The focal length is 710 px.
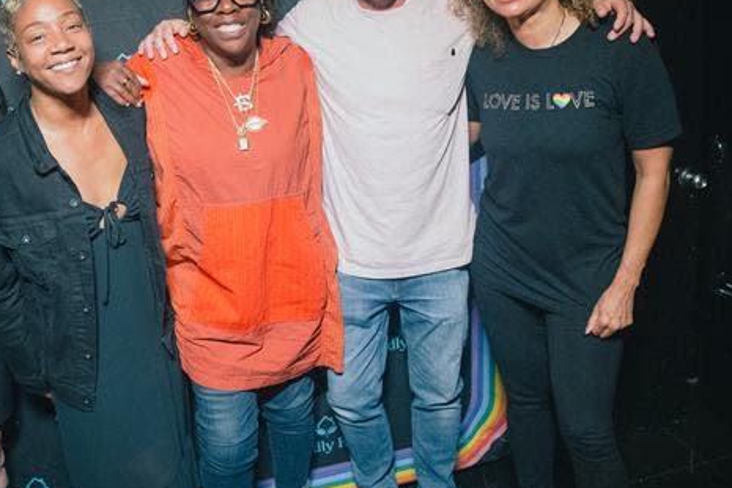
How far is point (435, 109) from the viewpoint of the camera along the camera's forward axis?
213cm

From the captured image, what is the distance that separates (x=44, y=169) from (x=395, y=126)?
99 cm

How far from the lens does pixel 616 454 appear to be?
217 cm

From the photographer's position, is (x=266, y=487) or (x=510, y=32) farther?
(x=266, y=487)

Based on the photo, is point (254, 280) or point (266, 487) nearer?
point (254, 280)

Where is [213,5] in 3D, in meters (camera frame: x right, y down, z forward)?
(-0.41, -0.63, 1.84)

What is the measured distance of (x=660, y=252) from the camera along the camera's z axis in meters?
3.06

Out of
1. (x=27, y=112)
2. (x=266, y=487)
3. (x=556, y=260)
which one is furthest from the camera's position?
(x=266, y=487)

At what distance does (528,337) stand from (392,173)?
2.09ft

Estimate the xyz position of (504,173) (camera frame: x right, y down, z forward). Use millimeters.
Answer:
(373, -196, 2099)

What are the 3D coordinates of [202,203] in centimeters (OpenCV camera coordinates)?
(-45, -11, 190)

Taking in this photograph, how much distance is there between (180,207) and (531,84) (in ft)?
3.27

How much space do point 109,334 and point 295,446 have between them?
0.80 metres

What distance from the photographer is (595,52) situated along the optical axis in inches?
76.4

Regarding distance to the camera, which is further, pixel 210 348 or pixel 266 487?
pixel 266 487

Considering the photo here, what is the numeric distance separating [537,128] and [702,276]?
5.60 ft

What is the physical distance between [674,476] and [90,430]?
231 centimetres

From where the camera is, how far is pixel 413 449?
103 inches

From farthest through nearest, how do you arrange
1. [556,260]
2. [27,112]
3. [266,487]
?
1. [266,487]
2. [556,260]
3. [27,112]

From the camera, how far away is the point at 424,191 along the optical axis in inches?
84.9

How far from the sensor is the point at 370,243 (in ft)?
7.13

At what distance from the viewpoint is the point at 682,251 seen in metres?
3.10

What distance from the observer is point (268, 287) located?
2.02m
